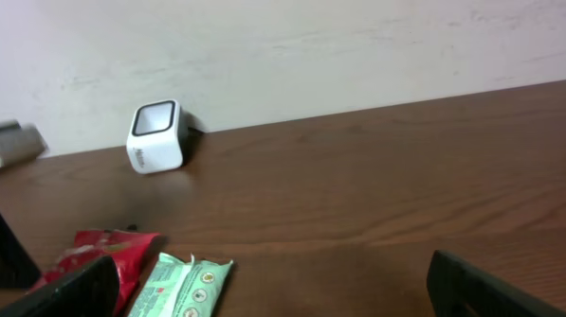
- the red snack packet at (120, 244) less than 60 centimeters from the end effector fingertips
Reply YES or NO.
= YES.
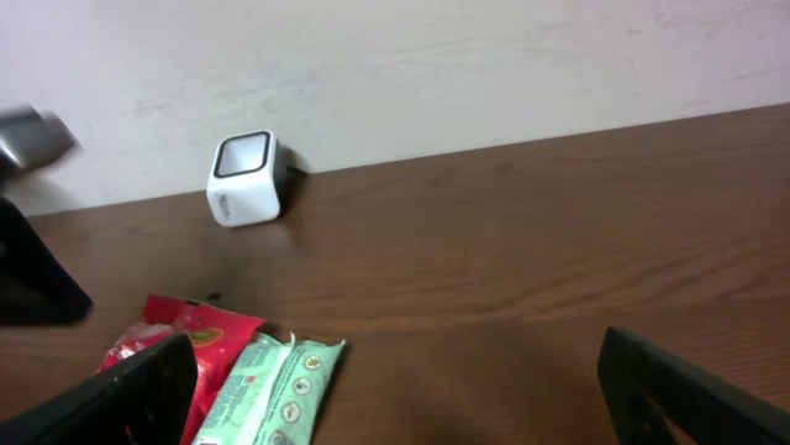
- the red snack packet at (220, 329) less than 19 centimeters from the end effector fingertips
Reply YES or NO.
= NO.
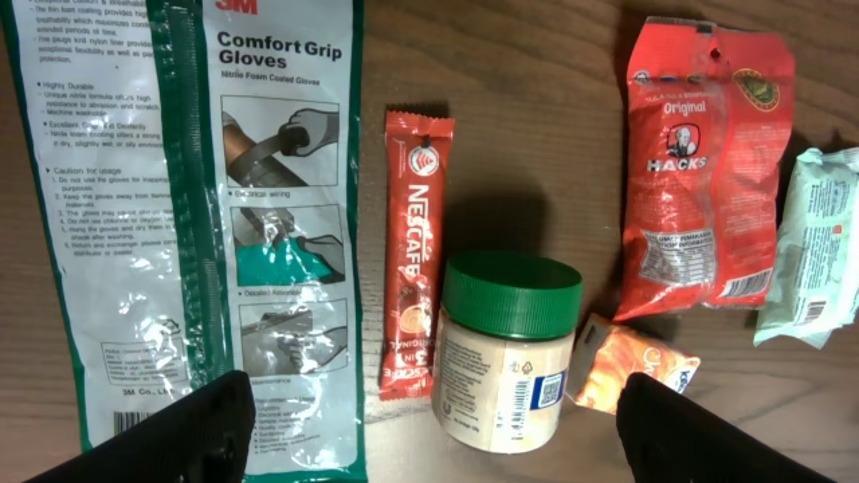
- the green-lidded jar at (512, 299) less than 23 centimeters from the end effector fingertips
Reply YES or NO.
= YES.
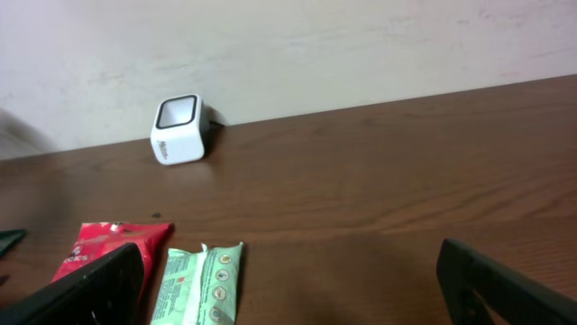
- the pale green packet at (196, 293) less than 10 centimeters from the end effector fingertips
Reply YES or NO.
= NO.
